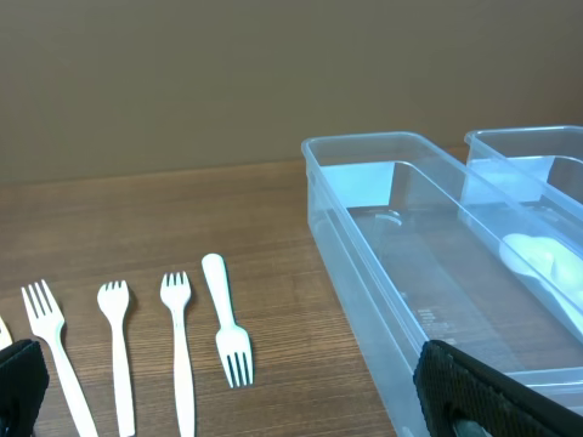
### Question for the scene: gripper goes 5.7 inches ahead in its facing direction — is the white fork at pixel (45, 316) still beyond it? Answer yes or no.
yes

### From the jaws, how far left or right is the white fork at pixel (45, 316)? I need it in inches. Roughly is fine.
left: 7 inches

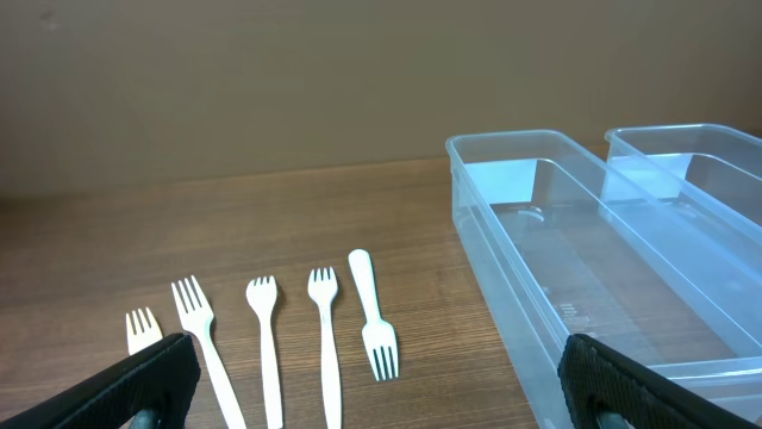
### Question for the scene: gripper goes 3.9 inches ahead in its facing direction — is the white fork at pixel (194, 310) still beyond it? Answer yes or no.
yes

### From the jaws, how far left or right is the white fork at pixel (194, 310)? I need it in inches. Roughly is fine.
left: 7 inches

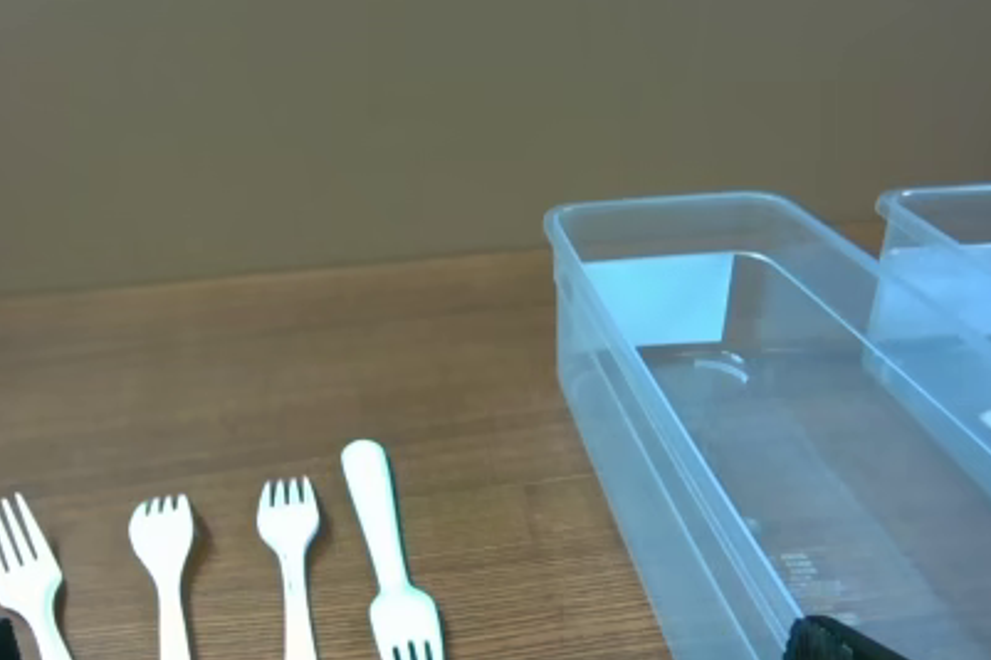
### Question for the scene: gripper goes 20 inches ahead in its facing direction — is the white fork at pixel (23, 569) still beyond it? Answer yes or no.
no

### From the jaws, how far left or right is the white fork at pixel (23, 569)? I need it in inches. Roughly is fine.
left: 7 inches

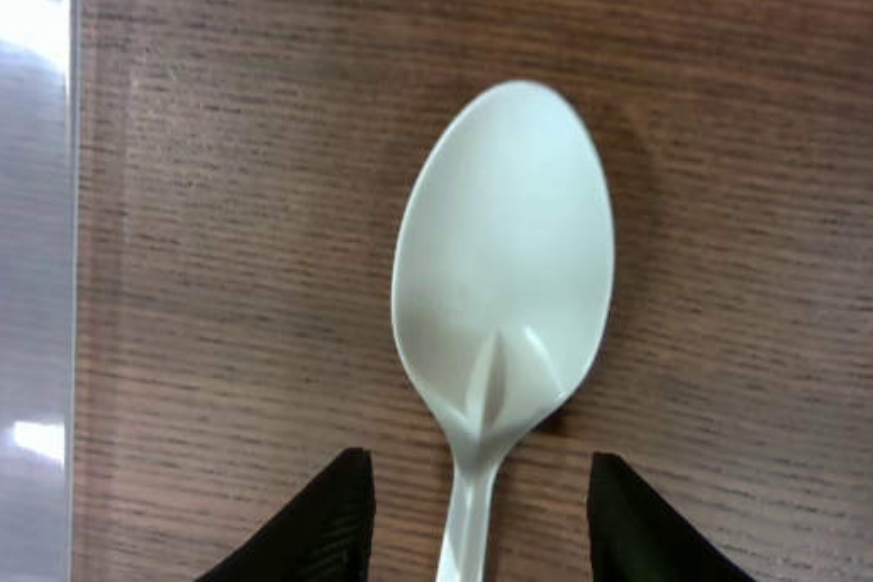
### Question for the scene: gripper goes 1 inch ahead in its facing direction — is the white spoon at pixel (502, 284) still beyond it? Answer yes or no.
no

